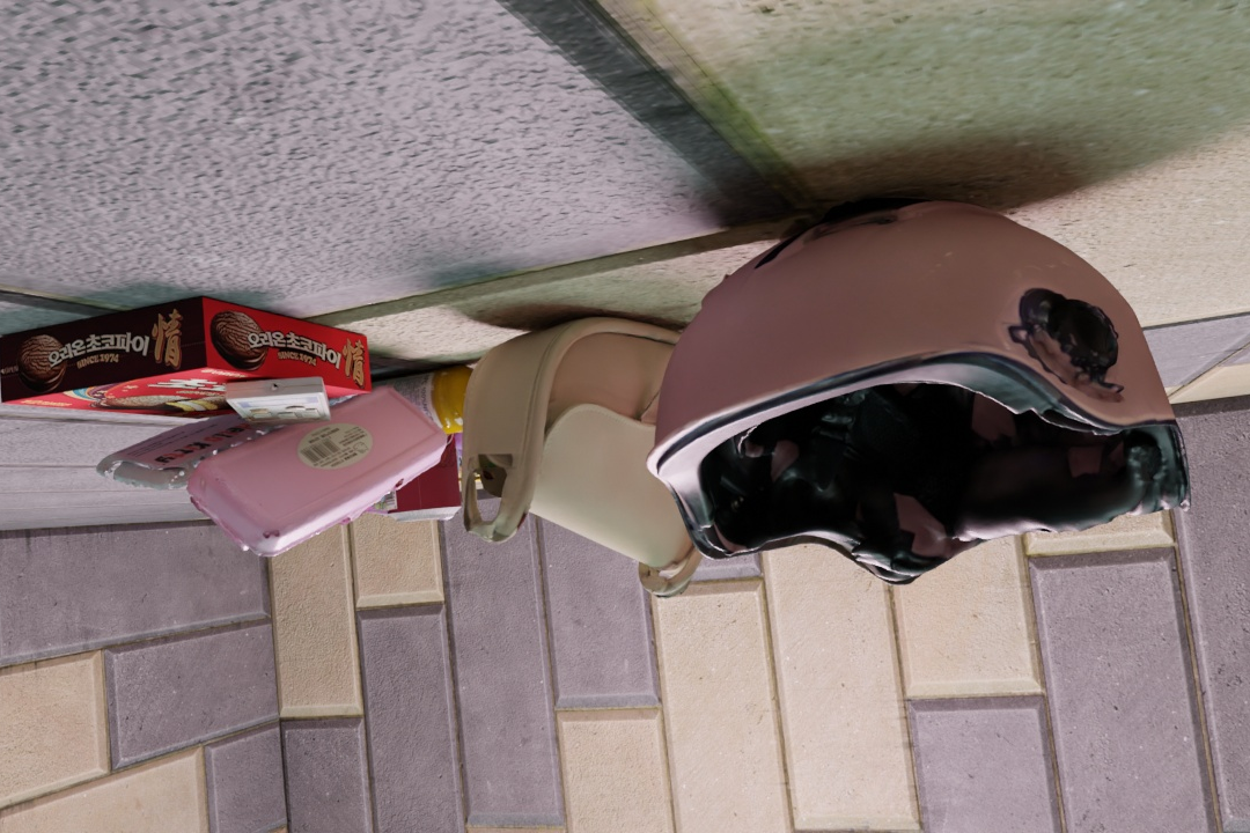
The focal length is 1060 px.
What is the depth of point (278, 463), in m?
0.698
